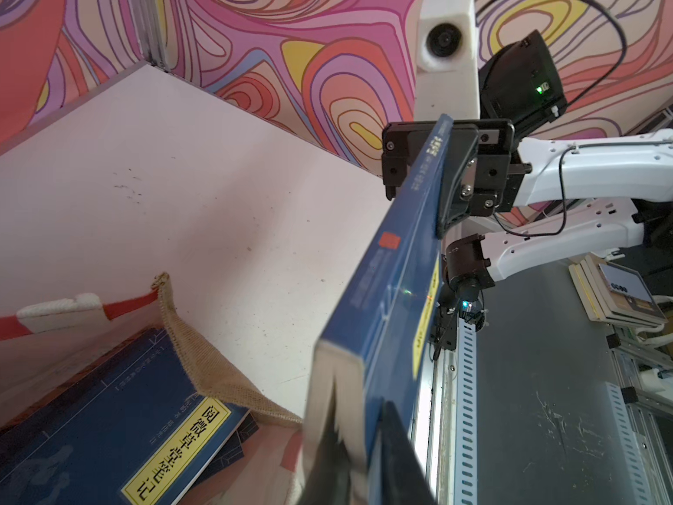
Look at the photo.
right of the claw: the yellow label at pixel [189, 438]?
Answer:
No
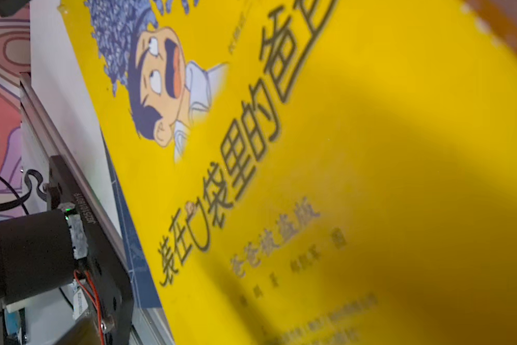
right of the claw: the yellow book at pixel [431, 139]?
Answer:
Yes
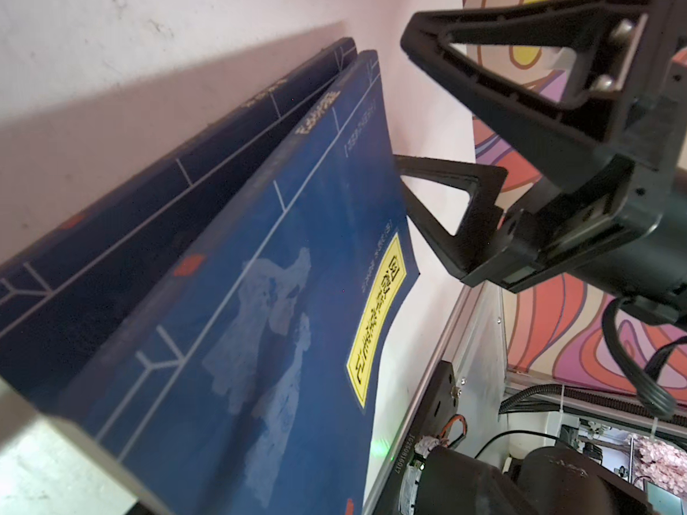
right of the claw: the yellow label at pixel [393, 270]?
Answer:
Yes
